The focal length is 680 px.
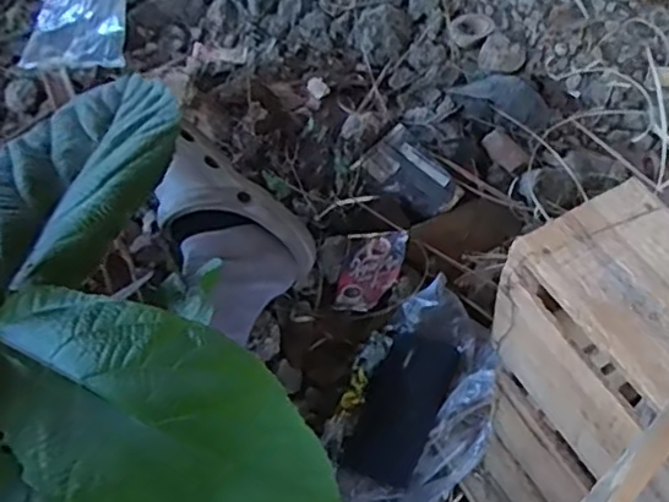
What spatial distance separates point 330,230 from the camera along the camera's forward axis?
87.5 centimetres

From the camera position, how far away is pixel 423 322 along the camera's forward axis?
0.759 m

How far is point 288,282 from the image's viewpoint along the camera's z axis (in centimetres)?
82.1

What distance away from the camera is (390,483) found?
2.279 feet

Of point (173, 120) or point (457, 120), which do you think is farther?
point (457, 120)

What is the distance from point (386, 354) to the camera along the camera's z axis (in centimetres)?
75.2

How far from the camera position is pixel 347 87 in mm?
1024

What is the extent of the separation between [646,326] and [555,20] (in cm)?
83.9

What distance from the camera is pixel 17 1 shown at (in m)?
1.140

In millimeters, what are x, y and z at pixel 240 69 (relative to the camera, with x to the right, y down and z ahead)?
(-127, -268, 1066)

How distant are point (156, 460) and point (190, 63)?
2.636 ft

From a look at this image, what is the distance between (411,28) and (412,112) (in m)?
0.158

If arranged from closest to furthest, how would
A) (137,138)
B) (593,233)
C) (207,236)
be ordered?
(593,233)
(137,138)
(207,236)

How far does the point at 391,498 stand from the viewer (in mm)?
685

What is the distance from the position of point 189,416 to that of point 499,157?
653 mm

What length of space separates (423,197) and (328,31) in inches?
13.46

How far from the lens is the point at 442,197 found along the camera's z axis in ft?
2.894

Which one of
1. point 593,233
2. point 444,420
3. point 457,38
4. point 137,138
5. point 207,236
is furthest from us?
point 457,38

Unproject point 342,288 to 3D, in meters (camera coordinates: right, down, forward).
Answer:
(0.017, 0.047, 0.836)

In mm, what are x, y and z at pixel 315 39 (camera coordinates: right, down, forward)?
(-17, -319, 1068)

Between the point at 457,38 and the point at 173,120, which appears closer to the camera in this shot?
the point at 173,120

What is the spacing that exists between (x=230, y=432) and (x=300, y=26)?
0.826m

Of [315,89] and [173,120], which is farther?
[315,89]
